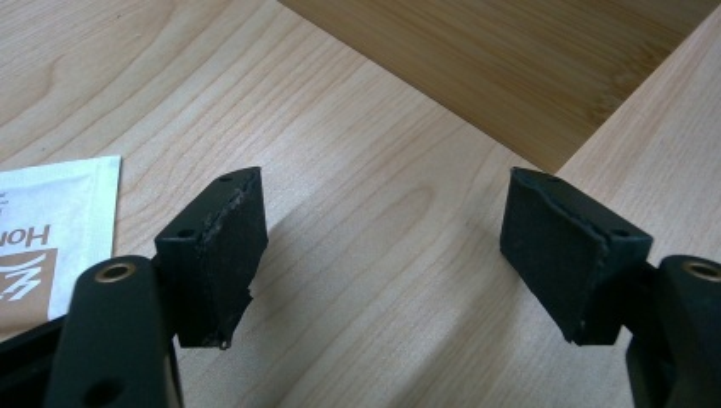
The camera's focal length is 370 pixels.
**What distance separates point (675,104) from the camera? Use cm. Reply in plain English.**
About 12.6 centimeters from the camera.

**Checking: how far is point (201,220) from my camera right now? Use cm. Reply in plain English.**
Roughly 6.7 centimeters from the viewpoint.

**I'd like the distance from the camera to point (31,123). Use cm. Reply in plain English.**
Its depth is about 11.9 centimeters.

